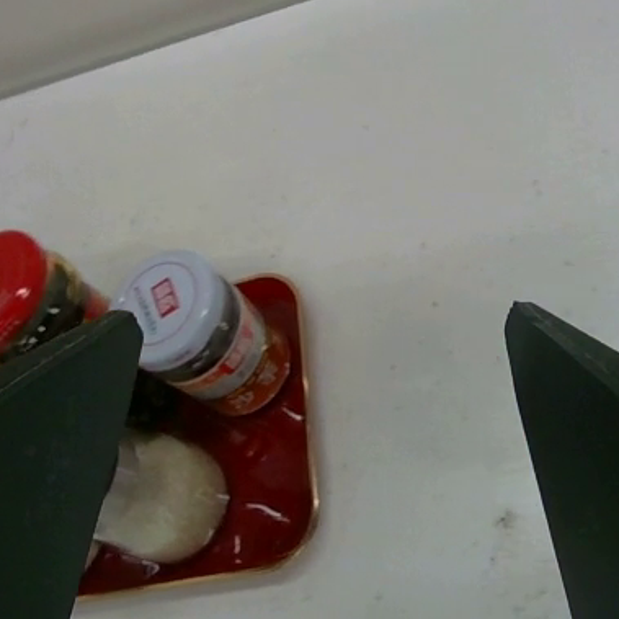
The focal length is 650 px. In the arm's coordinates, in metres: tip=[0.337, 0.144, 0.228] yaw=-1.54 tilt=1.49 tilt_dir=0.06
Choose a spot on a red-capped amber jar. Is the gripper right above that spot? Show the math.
Red-capped amber jar: at (7, 296)
Where the gripper would land: (491, 506)
Error right in the image ≈ -0.185 m
Error up in the image ≈ 0.080 m
Image right, in the arm's axes = (cos(yaw), sin(yaw)) = (cos(-1.54), sin(-1.54)) = (0.031, -1.000)
Image up, in the arm's axes = (-sin(yaw), cos(yaw)) = (1.000, 0.031)
Move = error right × image right + error up × image up = -0.185 × (0.031, -1.000) + 0.080 × (1.000, 0.031) = (0.074, 0.187) m
Goal = tip + move = (0.337, 0.144) + (0.074, 0.187) = (0.411, 0.331) m
Distance to move = √(0.074² + 0.187²) = 0.201 m
Lined up (within 0.02 m)? 0.201 ≥ 0.02, so no
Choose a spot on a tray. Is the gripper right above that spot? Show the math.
Tray: at (265, 453)
Where the gripper would land: (491, 506)
Error right in the image ≈ -0.119 m
Error up in the image ≈ 0.039 m
Image right, in the arm's axes = (cos(yaw), sin(yaw)) = (cos(-1.54), sin(-1.54)) = (0.031, -1.000)
Image up, in the arm's axes = (-sin(yaw), cos(yaw)) = (1.000, 0.031)
Move = error right × image right + error up × image up = -0.119 × (0.031, -1.000) + 0.039 × (1.000, 0.031) = (0.035, 0.120) m
Goal = tip + move = (0.337, 0.144) + (0.035, 0.120) = (0.372, 0.264) m
Distance to move = √(0.035² + 0.120²) = 0.125 m
Lined up (within 0.02 m)? 0.125 ≥ 0.02, so no
